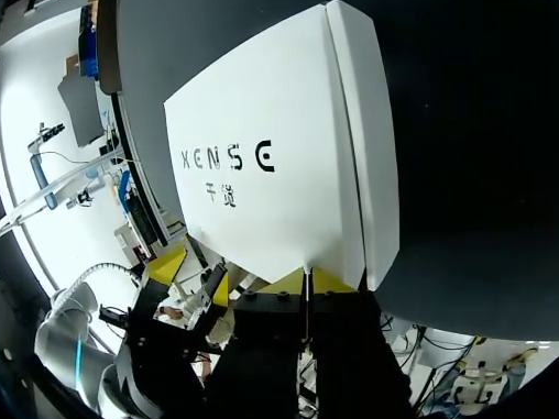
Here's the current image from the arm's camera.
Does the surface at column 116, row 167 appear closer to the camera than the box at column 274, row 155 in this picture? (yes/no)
No.

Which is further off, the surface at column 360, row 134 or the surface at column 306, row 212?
The surface at column 306, row 212.

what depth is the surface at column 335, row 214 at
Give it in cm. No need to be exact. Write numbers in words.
Eight centimetres.

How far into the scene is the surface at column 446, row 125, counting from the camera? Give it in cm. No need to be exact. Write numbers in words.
Eight centimetres.

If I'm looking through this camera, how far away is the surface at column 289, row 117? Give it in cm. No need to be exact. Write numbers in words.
Eight centimetres.

